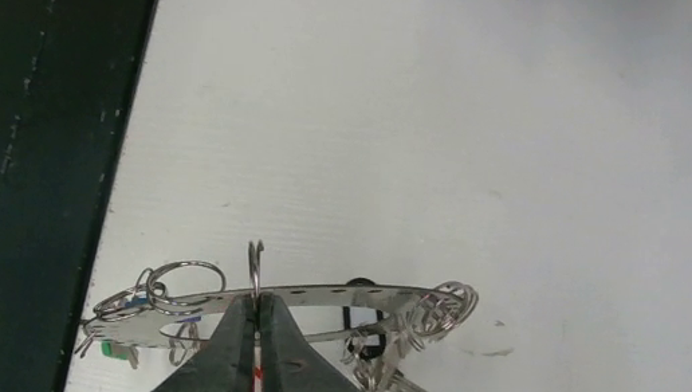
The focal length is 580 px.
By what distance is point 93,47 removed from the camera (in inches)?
14.37

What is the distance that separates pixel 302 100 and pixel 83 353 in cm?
19.9

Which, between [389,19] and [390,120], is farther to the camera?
[389,19]

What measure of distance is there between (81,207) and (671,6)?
0.405m

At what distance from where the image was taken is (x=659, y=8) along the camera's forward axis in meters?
0.425

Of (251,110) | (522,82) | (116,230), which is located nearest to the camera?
(116,230)

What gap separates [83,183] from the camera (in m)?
0.332

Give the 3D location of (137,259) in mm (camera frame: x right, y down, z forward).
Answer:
(-120, 36, 318)

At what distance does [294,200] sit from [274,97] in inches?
2.77

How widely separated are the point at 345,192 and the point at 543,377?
150 millimetres

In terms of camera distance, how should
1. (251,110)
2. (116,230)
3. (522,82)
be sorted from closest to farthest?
(116,230) < (251,110) < (522,82)

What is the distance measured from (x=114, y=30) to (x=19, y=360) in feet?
0.712

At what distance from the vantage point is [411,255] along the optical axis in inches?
13.40

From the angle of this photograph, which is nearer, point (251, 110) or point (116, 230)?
point (116, 230)

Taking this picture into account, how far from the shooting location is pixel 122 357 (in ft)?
0.969

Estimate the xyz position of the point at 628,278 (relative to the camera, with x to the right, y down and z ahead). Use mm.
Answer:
(159, 48, 352)

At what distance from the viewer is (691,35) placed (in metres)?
0.420

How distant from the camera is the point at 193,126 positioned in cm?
35.3

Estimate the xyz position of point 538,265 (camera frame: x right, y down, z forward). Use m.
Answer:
(0.109, 0.040, 0.348)

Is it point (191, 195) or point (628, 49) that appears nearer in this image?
point (191, 195)

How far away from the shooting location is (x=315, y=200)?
345 millimetres

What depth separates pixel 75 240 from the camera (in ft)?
1.043

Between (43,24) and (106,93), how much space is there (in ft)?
0.227
